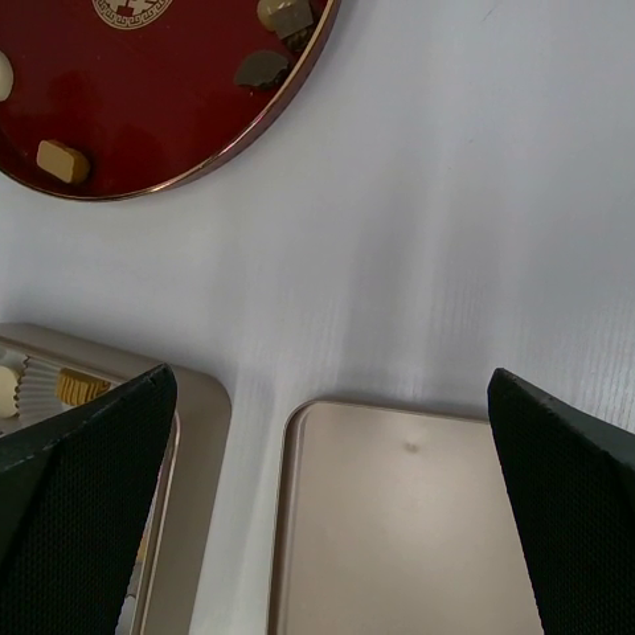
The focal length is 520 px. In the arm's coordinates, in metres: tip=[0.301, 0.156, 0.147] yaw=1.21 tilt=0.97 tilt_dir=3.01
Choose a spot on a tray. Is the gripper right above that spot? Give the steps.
Tray: pixel (139, 93)
Where the gripper would land: (411, 364)
Offset right in the picture ≈ -0.169 m
Offset up in the picture ≈ 0.166 m
Picture right, in the arm's axes = (cos(yaw), sin(yaw)) = (cos(1.21), sin(1.21)) = (0.353, 0.936)
Picture up, in the arm's axes = (-sin(yaw), cos(yaw)) = (-0.936, 0.353)
Move = offset right * picture right + offset up * picture up = -0.169 * (0.353, 0.936) + 0.166 * (-0.936, 0.353) = (-0.215, -0.100) m
New position = tip + move = (0.301, 0.156) + (-0.215, -0.100) = (0.086, 0.056) m
Length of the move = sqrt((-0.215)^2 + (-0.100)^2) = 0.237 m
Lined up (within 0.02 m)? 0.237 >= 0.02, so no
